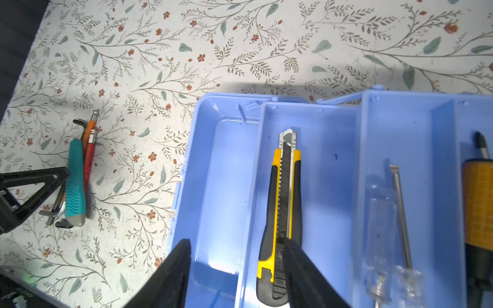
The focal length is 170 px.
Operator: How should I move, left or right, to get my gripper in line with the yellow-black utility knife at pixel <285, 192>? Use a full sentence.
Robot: Compared with the jaws, the yellow-black utility knife at pixel <285, 192> is off to the right.
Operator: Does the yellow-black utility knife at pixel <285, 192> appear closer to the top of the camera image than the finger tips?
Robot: Yes.
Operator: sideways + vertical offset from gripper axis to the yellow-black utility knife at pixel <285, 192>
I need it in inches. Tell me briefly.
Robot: Move 2.0 in right and 1.1 in down.
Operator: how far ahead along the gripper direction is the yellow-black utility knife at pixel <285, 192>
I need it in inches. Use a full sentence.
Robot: Depth-wise, along the approach, the yellow-black utility knife at pixel <285, 192> lies in front of the fingers by 3.1 in.
